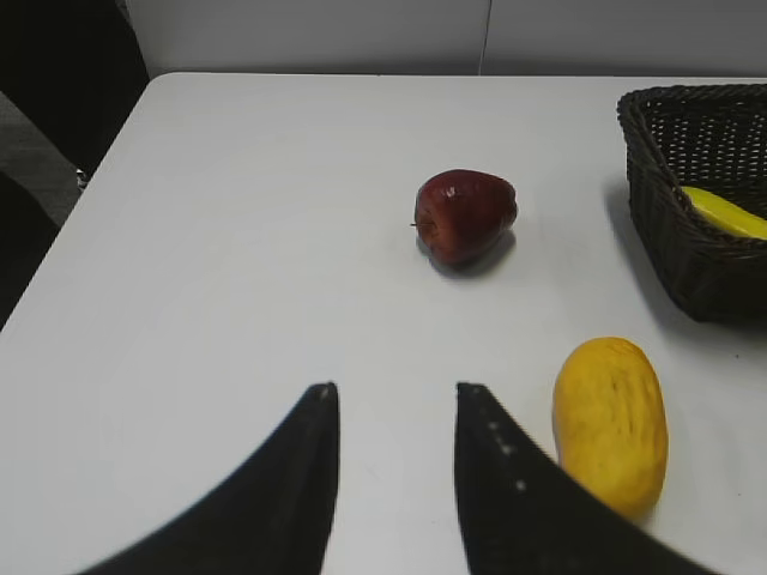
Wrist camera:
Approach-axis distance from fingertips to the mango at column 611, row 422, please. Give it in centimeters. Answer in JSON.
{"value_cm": 15.7}
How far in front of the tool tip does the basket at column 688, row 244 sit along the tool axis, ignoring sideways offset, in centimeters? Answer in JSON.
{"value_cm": 23.7}
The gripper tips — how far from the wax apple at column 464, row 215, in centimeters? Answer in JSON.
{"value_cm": 30.4}
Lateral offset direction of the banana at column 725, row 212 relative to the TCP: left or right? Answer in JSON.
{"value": "right"}
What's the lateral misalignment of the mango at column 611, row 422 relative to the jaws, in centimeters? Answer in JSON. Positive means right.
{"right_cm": 11.3}
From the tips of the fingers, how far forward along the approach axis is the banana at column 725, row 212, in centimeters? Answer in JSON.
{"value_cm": 30.4}
